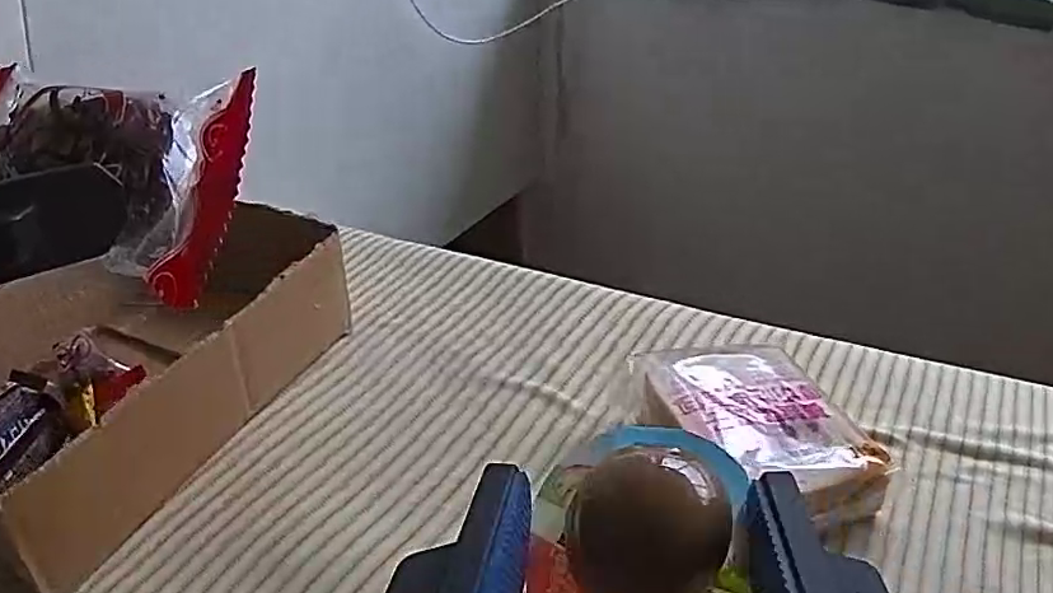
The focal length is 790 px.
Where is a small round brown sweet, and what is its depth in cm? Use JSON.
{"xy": [649, 518], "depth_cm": 11.2}
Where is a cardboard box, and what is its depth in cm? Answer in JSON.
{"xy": [275, 306], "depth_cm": 35.9}
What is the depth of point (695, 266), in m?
0.926
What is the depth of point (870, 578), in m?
0.092
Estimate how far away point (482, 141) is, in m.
0.842
